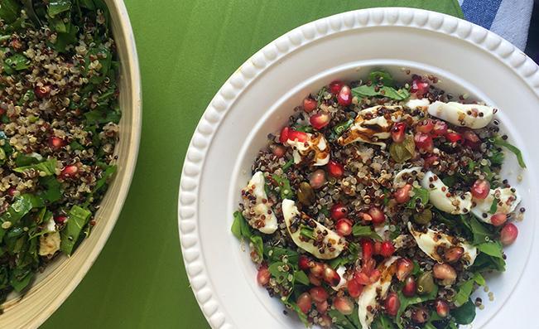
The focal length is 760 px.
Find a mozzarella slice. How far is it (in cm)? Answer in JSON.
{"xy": [463, 113], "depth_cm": 47.2}
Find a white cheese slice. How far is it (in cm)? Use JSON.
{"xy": [443, 241], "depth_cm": 47.4}
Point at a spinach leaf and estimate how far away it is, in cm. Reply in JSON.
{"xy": [380, 92], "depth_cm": 48.5}
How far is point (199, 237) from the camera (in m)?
0.48
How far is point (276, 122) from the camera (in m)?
0.50
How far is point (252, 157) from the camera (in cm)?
49.9
